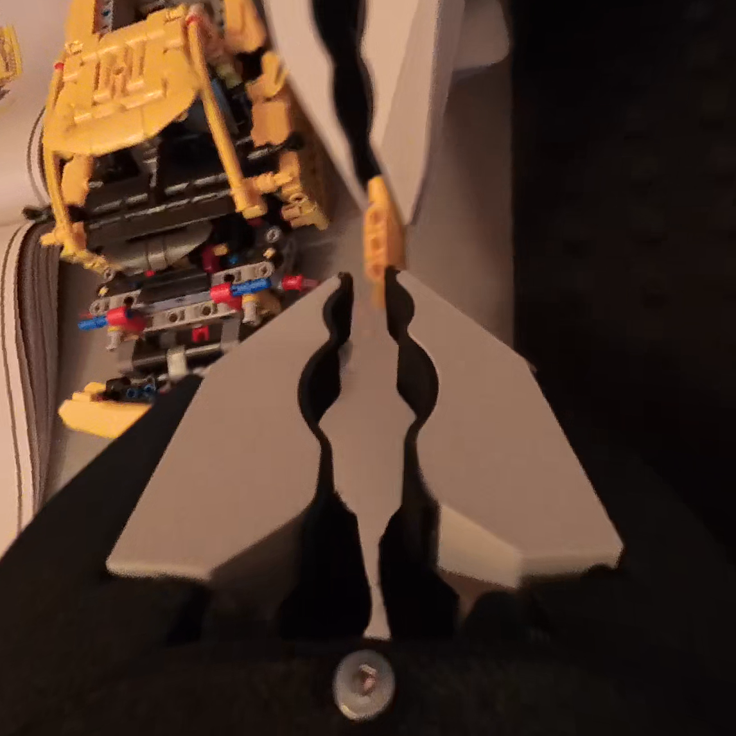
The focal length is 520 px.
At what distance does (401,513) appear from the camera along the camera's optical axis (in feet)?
0.65

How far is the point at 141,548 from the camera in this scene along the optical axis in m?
0.07

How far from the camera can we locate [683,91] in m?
0.18

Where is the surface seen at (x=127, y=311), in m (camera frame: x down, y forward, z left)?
(-0.025, 0.214, 0.100)

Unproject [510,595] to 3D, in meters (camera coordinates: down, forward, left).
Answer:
(0.027, 0.066, -0.017)

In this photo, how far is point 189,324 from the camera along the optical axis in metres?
0.22

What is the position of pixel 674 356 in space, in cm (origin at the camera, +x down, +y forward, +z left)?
(-0.5, 16.4, -9.7)

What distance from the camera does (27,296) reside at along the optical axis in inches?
9.51

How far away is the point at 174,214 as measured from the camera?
206mm

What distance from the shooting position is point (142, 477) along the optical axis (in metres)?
0.08

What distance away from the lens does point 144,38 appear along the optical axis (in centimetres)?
20.1

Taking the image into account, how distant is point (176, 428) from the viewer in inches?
3.35
